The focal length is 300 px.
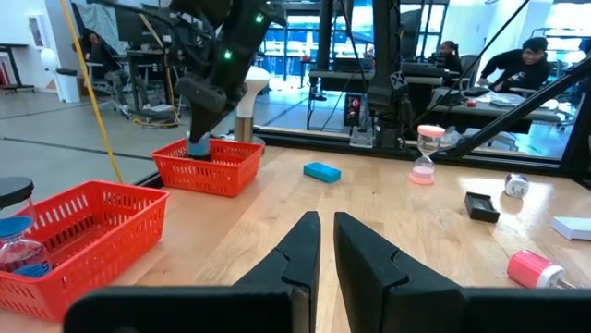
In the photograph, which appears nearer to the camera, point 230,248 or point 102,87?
point 230,248

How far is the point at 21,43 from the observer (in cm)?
474.2

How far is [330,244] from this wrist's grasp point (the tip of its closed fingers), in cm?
25.5

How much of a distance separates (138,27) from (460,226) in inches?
164.96

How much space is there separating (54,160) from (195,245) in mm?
3217

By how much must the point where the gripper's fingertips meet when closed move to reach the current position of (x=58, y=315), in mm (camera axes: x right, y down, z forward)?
(-197, 95, 122)

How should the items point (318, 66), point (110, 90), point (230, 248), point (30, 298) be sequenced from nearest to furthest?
point (30, 298), point (230, 248), point (318, 66), point (110, 90)

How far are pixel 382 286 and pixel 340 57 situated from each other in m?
1.129

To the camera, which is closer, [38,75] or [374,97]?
[374,97]

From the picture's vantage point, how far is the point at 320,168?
0.534 metres

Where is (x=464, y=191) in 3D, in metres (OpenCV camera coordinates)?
(0.284, 0.038, 0.509)

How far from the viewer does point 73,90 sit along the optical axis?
4785 mm

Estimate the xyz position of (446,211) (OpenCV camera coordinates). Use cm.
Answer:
(22.1, 6.2, 44.2)

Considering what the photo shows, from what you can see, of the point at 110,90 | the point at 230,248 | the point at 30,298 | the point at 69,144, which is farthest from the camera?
the point at 110,90

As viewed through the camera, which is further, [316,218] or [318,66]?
[318,66]

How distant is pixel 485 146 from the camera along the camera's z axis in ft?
2.382

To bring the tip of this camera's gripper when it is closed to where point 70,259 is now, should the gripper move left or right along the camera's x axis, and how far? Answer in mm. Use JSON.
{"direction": "left", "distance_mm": 182}

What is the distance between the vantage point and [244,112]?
0.613m

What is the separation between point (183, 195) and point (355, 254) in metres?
0.417

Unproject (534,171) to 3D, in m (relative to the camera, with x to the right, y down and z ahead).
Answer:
(0.481, 0.004, 0.603)

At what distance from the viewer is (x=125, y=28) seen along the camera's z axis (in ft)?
11.517

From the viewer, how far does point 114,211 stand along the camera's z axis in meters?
0.354

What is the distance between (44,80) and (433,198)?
6.589 metres

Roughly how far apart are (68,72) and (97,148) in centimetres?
249.9

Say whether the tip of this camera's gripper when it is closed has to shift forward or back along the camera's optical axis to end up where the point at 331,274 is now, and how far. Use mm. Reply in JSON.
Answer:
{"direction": "forward", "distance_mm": 196}

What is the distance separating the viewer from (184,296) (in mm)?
36

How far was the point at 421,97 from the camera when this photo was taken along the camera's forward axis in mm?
1032
